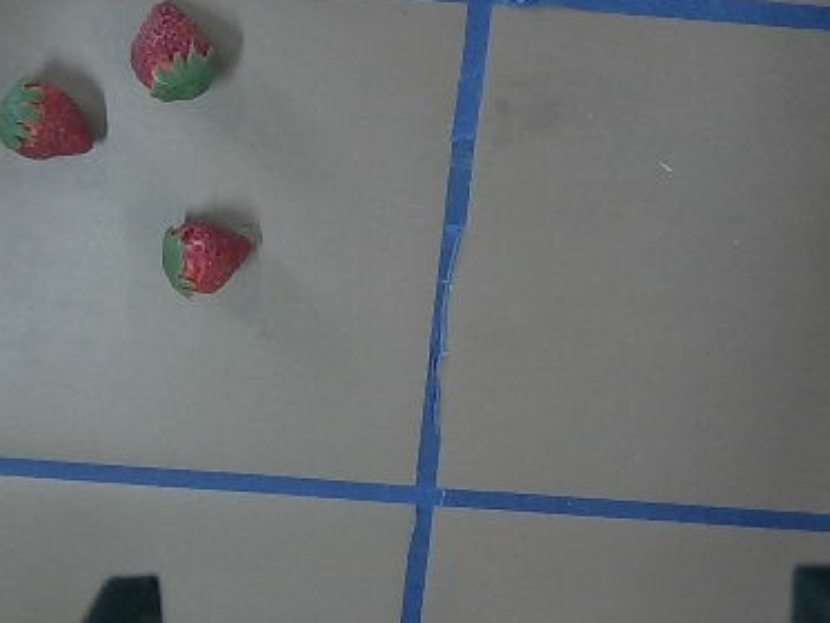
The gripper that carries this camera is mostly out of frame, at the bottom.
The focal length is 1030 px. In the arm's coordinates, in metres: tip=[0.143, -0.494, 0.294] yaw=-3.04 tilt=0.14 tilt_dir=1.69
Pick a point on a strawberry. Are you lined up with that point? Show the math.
Strawberry: pixel (174, 63)
Going straight down, the gripper lands at: (424, 190)
Gap right in the image ≈ -0.097 m
Gap up in the image ≈ 0.060 m
Image right, in the arm's axes = (cos(yaw), sin(yaw)) = (cos(-3.04), sin(-3.04)) = (-0.995, -0.101)
Image up, in the arm's axes = (-sin(yaw), cos(yaw)) = (0.101, -0.995)
Move = gap right × image right + gap up × image up = -0.097 × (-0.995, -0.101) + 0.060 × (0.101, -0.995) = (0.103, -0.050) m
New position = tip + move = (0.143, -0.494) + (0.103, -0.050) = (0.246, -0.544) m
Length of the move = √(0.103² + (-0.050)²) = 0.114 m
Lined up (within 0.02 m)? 0.114 ≥ 0.02, so no
